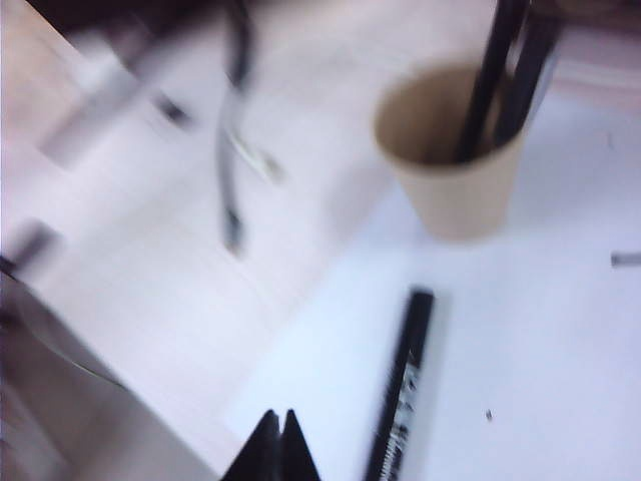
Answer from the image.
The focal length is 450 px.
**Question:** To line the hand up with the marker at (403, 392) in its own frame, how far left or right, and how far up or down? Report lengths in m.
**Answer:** 0.048 meters to the right, then 0.119 meters down

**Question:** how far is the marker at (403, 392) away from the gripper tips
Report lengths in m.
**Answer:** about 0.167 meters

